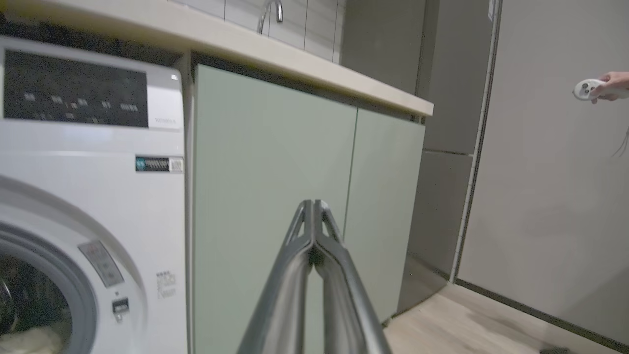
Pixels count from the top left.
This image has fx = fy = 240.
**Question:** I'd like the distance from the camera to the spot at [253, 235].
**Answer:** 45.4 centimetres.

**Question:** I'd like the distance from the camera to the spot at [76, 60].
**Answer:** 29.2 centimetres.

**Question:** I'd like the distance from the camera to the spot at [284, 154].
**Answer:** 47.4 centimetres.

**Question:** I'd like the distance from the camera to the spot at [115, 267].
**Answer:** 33.2 centimetres.

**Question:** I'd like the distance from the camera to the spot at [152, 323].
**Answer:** 36.4 centimetres.

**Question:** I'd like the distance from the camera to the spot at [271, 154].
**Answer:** 45.4 centimetres.

